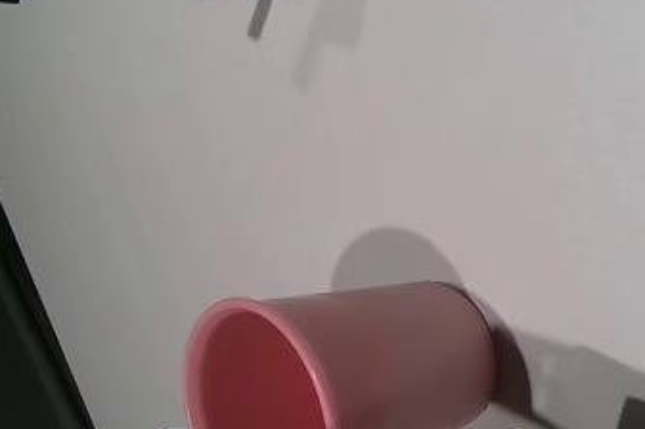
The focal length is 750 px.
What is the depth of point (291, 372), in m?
0.243
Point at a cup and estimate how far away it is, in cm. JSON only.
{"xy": [339, 383], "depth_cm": 18.6}
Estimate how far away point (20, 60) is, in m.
0.501
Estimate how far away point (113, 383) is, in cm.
45.4
